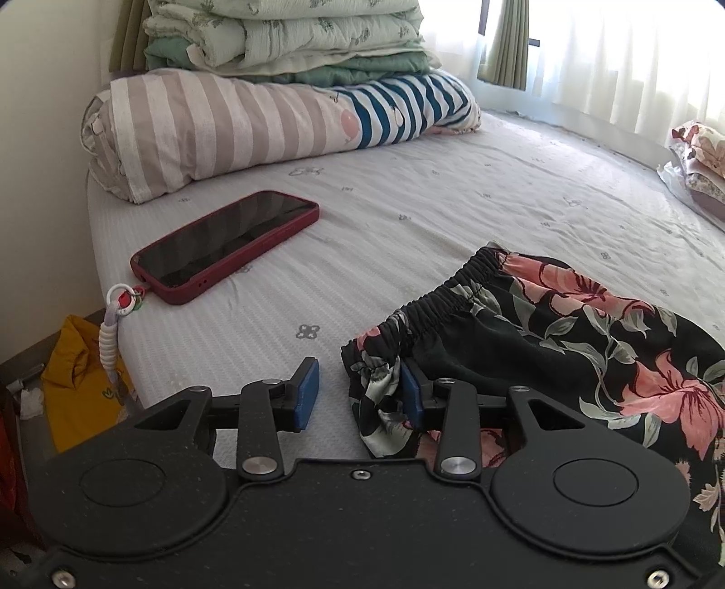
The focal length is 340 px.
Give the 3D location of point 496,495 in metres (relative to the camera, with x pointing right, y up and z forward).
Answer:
(0.024, -0.038, 0.049)

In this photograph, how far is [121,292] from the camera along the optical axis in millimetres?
195

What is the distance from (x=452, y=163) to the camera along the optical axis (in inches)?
19.49

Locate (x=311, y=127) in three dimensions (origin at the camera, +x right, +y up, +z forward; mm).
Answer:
(-68, 216, 425)

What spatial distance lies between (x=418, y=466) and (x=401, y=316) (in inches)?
4.18

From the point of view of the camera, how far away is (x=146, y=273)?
0.695 ft

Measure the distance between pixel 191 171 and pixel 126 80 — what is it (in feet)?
0.501

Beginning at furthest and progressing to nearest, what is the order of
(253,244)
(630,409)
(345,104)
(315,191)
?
1. (345,104)
2. (315,191)
3. (253,244)
4. (630,409)

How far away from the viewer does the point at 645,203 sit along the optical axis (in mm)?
546

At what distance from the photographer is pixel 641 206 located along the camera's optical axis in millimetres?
514

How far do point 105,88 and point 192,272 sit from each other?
0.621 meters

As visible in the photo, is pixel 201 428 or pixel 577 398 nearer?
pixel 201 428

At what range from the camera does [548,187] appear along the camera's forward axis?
1.540 ft

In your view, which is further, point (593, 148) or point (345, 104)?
point (593, 148)

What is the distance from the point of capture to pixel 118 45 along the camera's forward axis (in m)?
0.417

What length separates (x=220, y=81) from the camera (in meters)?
0.344

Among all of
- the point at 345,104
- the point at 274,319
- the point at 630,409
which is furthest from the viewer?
the point at 345,104

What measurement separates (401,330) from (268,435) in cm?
9.9

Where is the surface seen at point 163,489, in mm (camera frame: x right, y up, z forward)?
(-37, -38, 46)

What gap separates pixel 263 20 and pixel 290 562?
50.4 cm

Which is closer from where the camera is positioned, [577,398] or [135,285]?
[577,398]

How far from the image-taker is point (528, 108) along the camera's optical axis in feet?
4.567

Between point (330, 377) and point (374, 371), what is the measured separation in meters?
0.031
